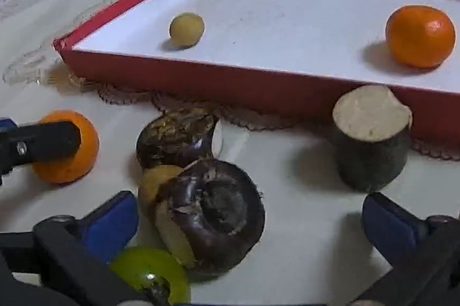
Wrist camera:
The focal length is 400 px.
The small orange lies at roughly 21.5 centimeters from the camera.
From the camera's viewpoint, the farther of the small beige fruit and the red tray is the small beige fruit.
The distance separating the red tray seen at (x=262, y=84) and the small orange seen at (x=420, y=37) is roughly 9.8 centimeters.
